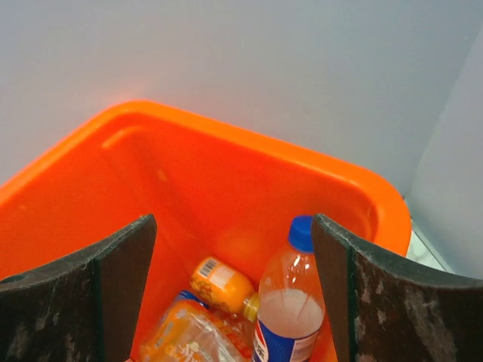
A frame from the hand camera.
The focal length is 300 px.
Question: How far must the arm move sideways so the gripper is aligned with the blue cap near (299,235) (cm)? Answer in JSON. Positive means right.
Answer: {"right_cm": 4.9}

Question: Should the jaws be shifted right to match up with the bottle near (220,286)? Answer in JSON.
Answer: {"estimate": false}

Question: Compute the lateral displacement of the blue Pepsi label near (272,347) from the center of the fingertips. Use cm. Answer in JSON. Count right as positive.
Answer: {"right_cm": 3.0}

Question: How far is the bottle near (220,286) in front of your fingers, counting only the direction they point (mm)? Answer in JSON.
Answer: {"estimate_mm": 77}

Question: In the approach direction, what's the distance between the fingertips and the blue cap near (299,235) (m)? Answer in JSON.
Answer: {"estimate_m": 0.035}

